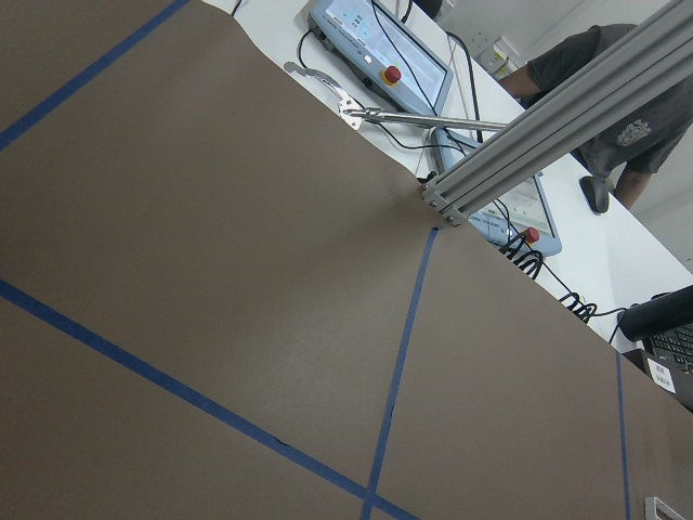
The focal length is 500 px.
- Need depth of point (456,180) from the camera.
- 0.626 meters
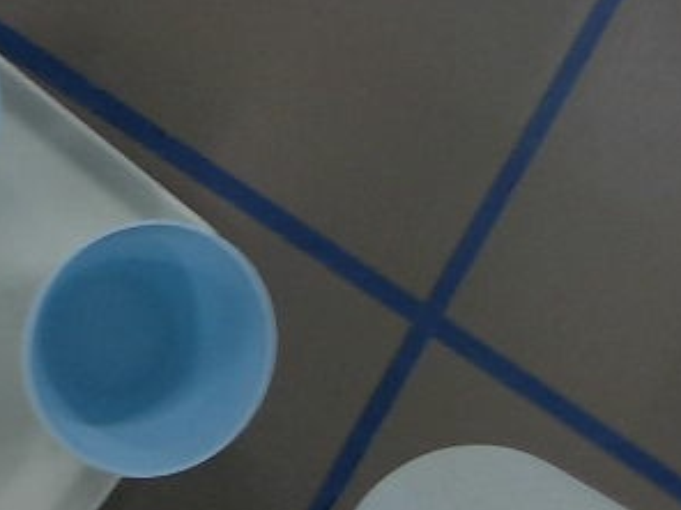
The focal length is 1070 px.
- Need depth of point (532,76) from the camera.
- 0.464 meters
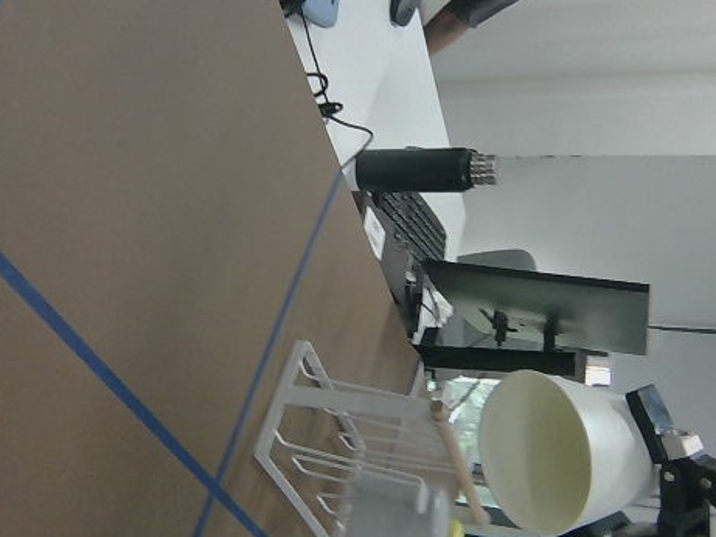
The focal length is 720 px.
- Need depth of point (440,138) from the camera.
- 1.615 meters
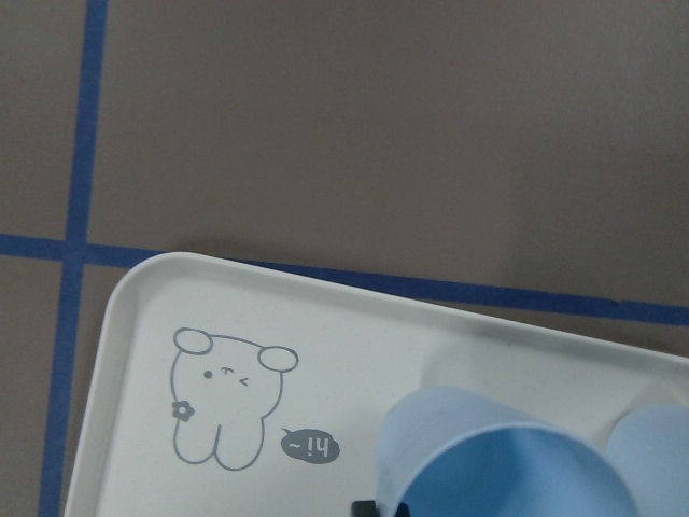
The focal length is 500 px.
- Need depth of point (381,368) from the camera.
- 0.243 meters
